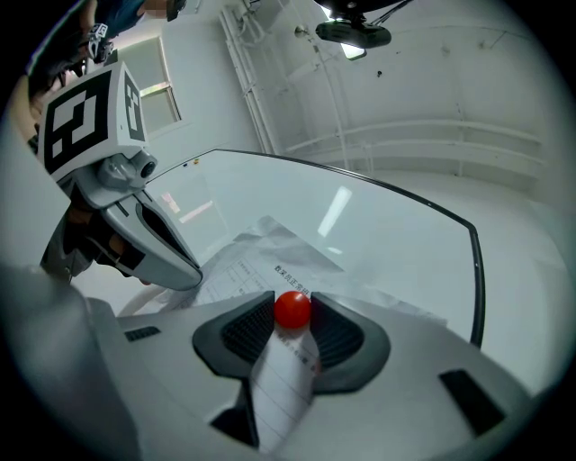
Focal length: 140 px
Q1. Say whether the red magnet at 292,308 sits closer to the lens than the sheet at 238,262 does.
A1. yes

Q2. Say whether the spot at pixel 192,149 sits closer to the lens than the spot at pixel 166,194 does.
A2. no

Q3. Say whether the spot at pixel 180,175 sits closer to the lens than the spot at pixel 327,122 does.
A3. yes

